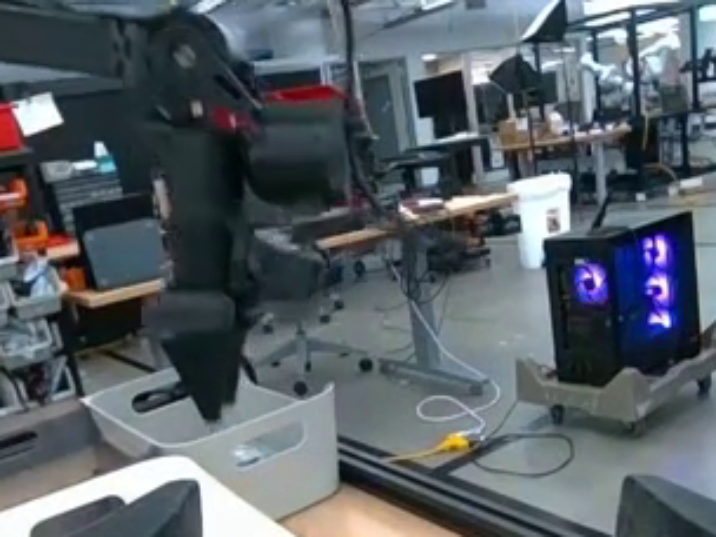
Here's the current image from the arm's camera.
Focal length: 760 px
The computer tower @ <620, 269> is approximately 0.52 metres in width.
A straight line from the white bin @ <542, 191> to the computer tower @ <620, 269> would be 1.60 metres long.
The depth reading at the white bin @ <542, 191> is 3.95 metres.
